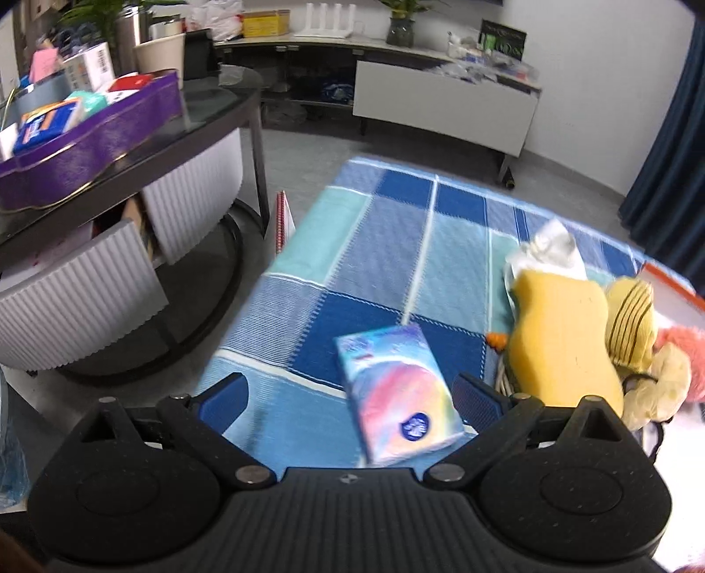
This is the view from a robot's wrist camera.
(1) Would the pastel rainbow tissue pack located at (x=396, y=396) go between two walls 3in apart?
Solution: yes
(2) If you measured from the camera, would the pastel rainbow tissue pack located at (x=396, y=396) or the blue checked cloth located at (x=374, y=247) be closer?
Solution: the pastel rainbow tissue pack
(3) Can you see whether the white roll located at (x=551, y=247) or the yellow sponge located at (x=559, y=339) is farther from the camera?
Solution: the white roll
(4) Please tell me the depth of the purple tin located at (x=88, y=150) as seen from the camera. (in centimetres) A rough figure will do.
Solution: around 21cm
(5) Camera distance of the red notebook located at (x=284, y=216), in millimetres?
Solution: around 615mm
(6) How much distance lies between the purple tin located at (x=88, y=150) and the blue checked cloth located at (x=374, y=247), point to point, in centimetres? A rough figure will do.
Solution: around 29cm
